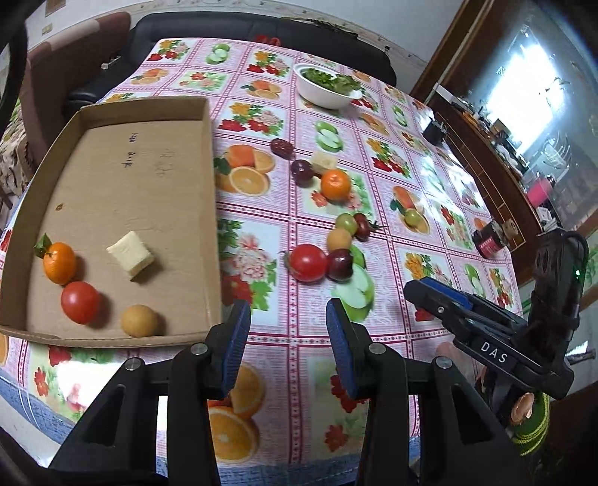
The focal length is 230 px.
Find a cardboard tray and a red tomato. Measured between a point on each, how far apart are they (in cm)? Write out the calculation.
Cardboard tray: pixel (133, 164), depth ~ 20.7 cm
Red tomato: pixel (306, 262), depth ~ 18.6 cm
Gap in the image plane ~ 21.6 cm
Depth gap = 20.7 - 18.6 = 2.1 cm
Straight-line distance = sqrt(gap in the image plane**2 + depth gap**2) = sqrt(21.6**2 + 2.1**2) = 21.7 cm
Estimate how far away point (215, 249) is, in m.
0.15
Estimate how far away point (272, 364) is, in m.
0.16
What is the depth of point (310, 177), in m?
0.26
